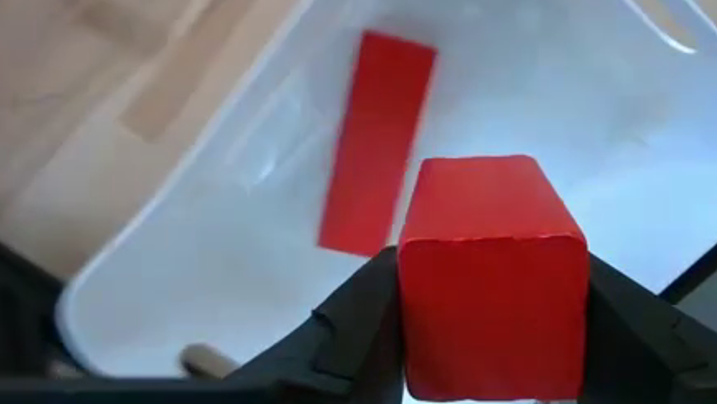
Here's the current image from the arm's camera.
The real width of the red block @ 492,243 is roughly 0.029 m.
Out of the red block @ 492,243 and the white bin @ 646,119, the one further from the camera is the white bin.
